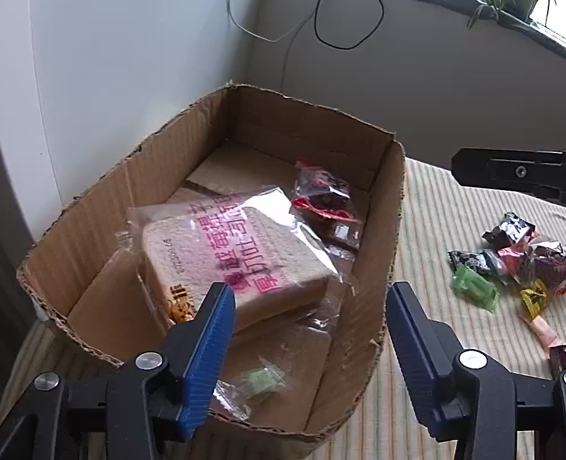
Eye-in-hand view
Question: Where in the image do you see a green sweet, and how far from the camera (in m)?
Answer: 259,380, 0.192 m

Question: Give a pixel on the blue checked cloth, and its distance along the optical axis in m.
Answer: I can't find the blue checked cloth in this picture.

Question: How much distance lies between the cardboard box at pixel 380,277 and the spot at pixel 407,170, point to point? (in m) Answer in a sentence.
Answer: I get 0.215 m.

